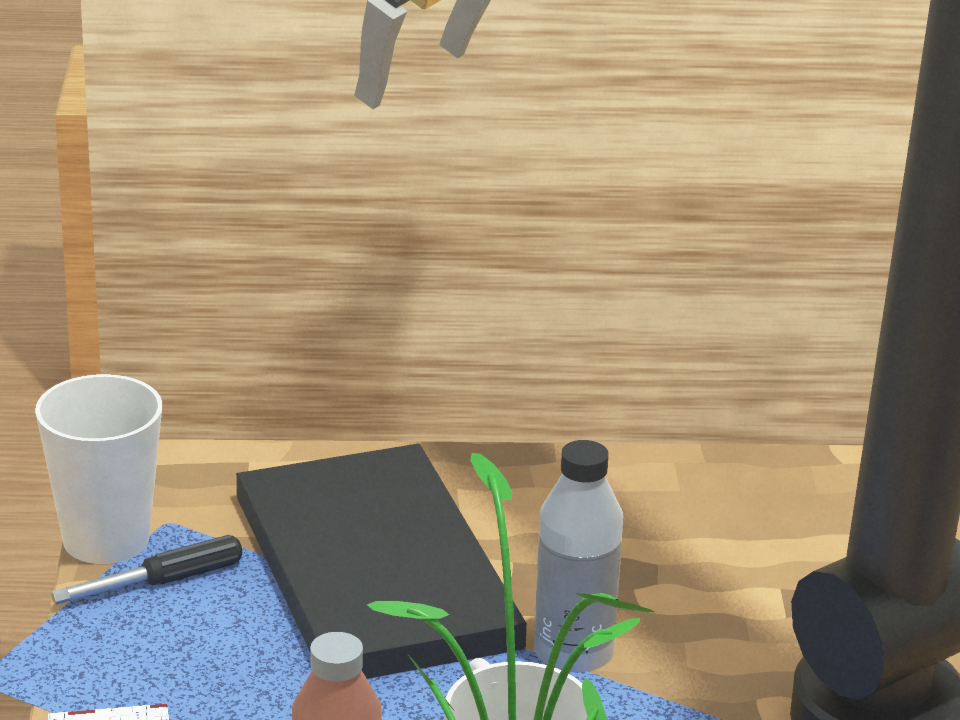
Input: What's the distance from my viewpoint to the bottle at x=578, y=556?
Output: About 5.6 feet from the camera.
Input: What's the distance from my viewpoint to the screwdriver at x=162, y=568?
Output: About 6.0 feet from the camera.
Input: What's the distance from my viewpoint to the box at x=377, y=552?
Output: About 6.0 feet from the camera.
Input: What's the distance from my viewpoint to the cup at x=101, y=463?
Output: About 5.9 feet from the camera.
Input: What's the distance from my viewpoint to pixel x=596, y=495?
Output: About 5.6 feet from the camera.
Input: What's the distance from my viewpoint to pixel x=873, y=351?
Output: About 7.3 feet from the camera.
